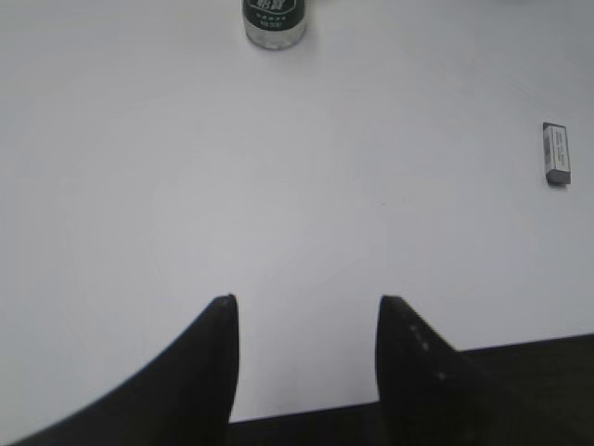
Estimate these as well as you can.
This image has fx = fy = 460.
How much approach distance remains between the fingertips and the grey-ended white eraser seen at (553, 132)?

Roughly 289 mm.

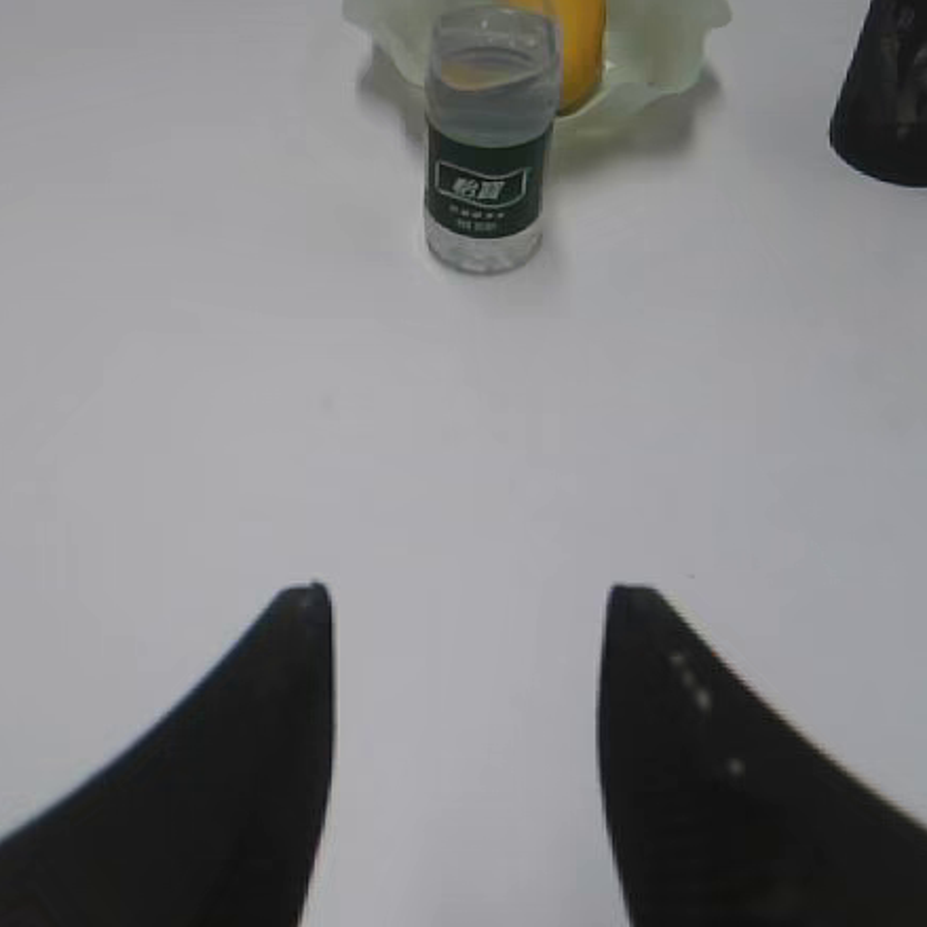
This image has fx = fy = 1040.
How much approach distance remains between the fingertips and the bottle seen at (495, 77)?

Roughly 346 mm.

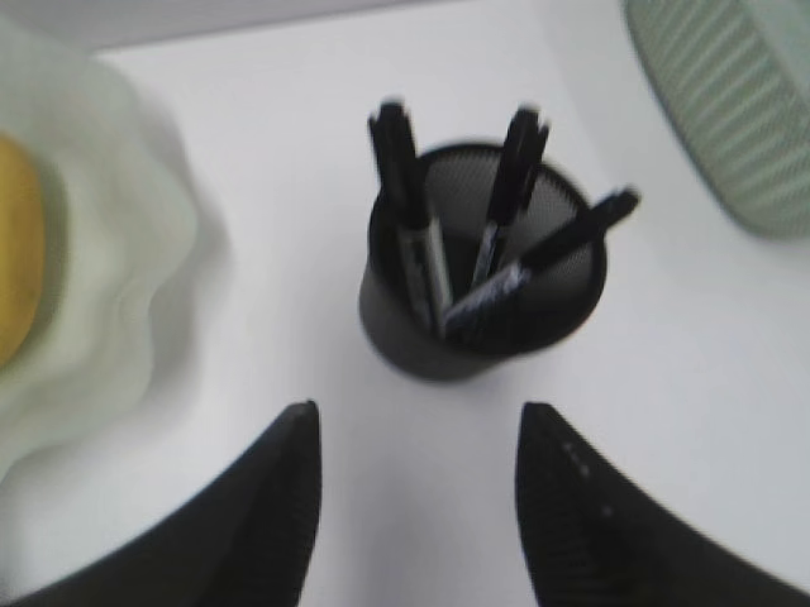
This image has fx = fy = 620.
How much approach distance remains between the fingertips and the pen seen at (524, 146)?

Roughly 105 mm.

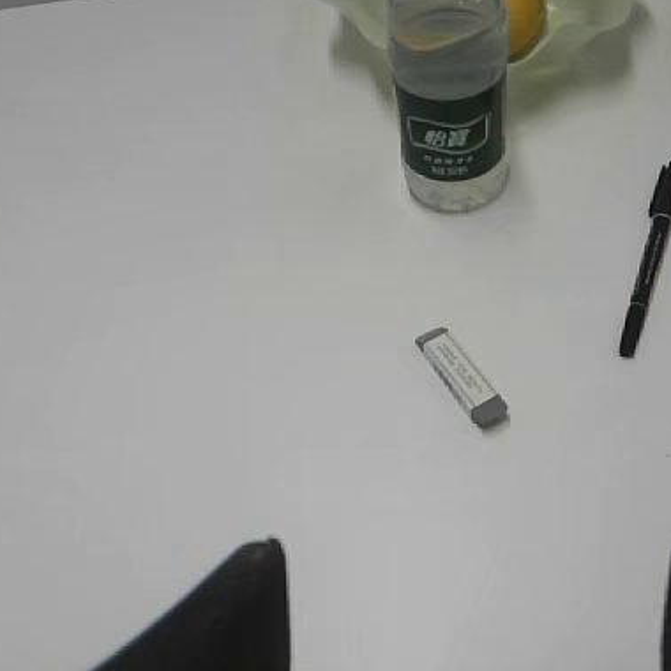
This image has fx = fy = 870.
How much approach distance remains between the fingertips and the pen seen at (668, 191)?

Roughly 376 mm.

